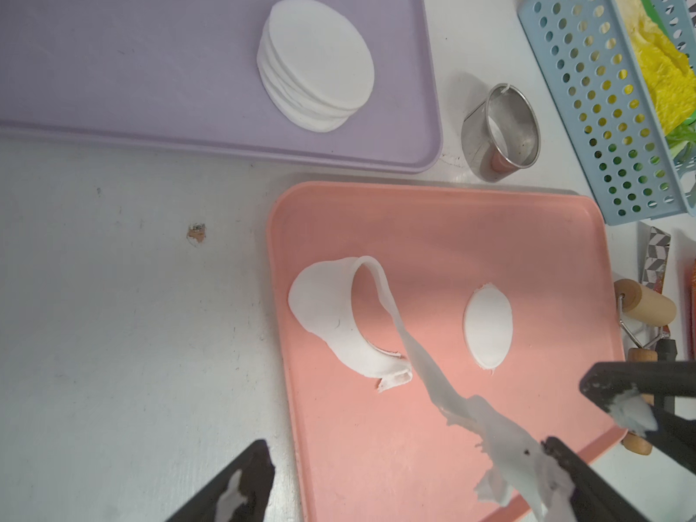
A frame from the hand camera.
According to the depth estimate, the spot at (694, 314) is 0.413 metres from the camera.
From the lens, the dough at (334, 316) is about 0.210 metres away.
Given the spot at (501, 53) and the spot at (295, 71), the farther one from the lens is the spot at (501, 53).
